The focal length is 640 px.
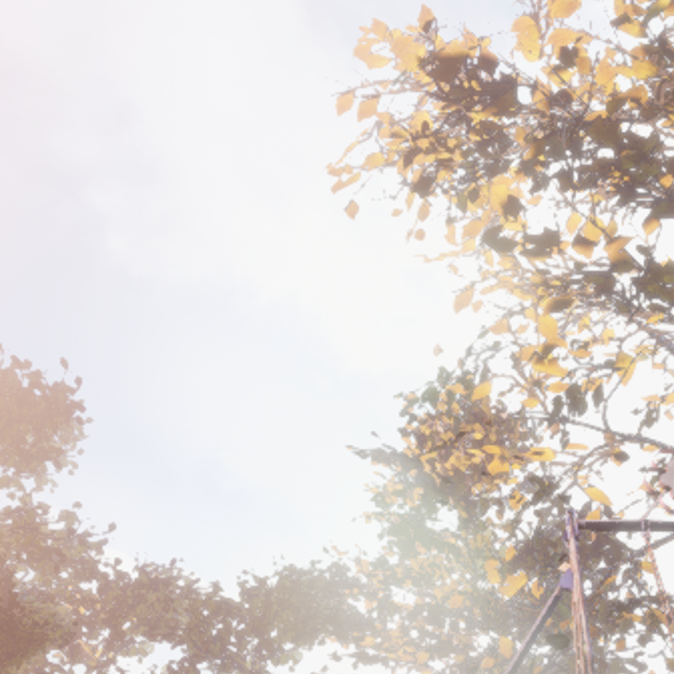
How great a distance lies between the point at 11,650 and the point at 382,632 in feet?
76.7

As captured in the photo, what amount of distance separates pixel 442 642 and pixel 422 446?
584 inches

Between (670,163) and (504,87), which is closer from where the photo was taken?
(670,163)

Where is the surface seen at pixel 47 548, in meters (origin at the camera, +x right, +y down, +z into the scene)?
(-18.13, 13.61, 40.56)

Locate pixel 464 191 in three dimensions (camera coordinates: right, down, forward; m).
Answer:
(4.51, -4.84, 22.85)

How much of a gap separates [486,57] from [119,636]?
4538 centimetres

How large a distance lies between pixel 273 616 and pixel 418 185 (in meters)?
31.4

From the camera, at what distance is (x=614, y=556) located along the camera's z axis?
37979mm

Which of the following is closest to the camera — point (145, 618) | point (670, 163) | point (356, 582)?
point (670, 163)

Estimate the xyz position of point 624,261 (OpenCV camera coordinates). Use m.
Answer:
(8.97, -2.21, 19.71)

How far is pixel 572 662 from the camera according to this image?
37.9 meters

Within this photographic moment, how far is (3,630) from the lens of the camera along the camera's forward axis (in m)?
24.4

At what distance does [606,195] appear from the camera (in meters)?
21.5

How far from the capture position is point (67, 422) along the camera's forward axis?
146ft

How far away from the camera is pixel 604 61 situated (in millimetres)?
21076

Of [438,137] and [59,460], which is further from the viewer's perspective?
[59,460]

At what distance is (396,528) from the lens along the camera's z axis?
37.1 meters

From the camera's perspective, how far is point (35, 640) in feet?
83.0

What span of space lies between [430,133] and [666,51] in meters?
7.35

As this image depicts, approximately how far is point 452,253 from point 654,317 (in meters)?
11.0

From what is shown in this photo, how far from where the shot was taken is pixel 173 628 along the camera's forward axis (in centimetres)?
4458

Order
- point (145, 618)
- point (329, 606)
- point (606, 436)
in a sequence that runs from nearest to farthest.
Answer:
point (606, 436), point (329, 606), point (145, 618)

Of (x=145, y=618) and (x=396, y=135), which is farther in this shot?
(x=145, y=618)
